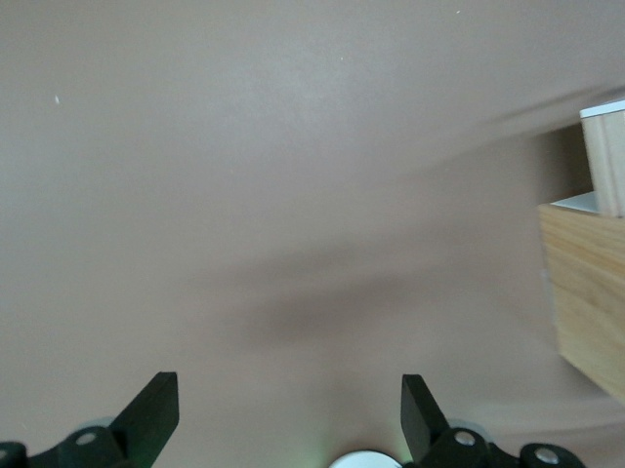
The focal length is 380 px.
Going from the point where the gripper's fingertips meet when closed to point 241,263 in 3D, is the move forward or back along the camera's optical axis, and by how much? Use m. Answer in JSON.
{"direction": "forward", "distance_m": 0.419}

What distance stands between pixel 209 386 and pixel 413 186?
464mm

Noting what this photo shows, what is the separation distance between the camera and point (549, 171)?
1.809ft

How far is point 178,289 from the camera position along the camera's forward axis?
593mm

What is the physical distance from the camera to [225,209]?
564mm

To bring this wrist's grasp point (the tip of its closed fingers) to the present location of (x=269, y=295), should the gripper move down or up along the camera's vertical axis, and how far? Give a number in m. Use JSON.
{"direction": "down", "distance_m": 0.028}

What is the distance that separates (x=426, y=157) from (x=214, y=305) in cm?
39.5

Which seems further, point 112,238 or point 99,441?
point 112,238

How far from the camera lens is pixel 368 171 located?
0.552 meters

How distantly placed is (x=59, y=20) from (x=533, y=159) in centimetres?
69.0

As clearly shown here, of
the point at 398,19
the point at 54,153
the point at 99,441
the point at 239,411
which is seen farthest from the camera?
the point at 239,411

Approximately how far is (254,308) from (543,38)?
0.567m

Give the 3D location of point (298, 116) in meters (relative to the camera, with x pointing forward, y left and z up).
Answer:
(0.534, 0.024, 0.172)

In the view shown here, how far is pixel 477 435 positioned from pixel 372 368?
545 mm

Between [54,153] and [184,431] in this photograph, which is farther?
[184,431]

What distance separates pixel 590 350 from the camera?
1.713 feet

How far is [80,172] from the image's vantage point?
55.3cm

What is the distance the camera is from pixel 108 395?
0.636 meters

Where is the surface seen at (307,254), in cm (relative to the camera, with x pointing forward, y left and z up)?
(58.0, 1.3, -2.6)

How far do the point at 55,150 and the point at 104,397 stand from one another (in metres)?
0.409

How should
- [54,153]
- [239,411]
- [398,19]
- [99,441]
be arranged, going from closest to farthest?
[99,441] → [398,19] → [54,153] → [239,411]

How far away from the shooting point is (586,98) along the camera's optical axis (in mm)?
529

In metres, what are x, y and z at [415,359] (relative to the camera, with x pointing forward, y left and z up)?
(0.620, -0.164, -0.199)

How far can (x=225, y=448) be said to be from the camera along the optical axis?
2.166 ft

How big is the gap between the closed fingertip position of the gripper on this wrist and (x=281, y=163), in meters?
0.423

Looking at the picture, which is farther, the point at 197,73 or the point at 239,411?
the point at 239,411

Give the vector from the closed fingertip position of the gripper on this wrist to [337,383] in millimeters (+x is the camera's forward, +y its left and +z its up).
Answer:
(466, -47, -181)
